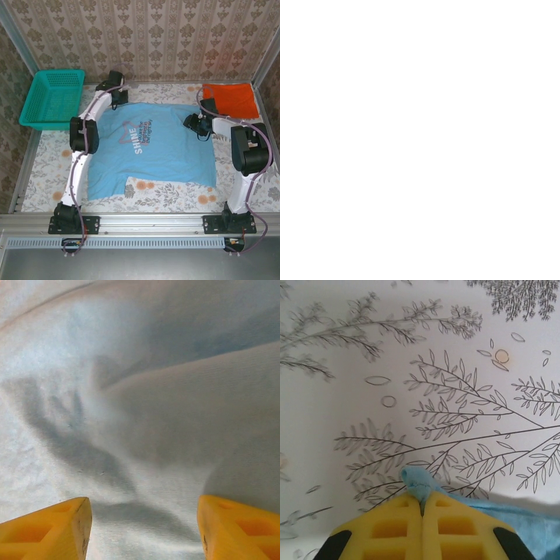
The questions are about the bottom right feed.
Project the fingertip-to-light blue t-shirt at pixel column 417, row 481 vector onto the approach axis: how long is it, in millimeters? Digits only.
8
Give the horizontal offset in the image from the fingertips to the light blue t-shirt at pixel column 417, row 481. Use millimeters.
2 left
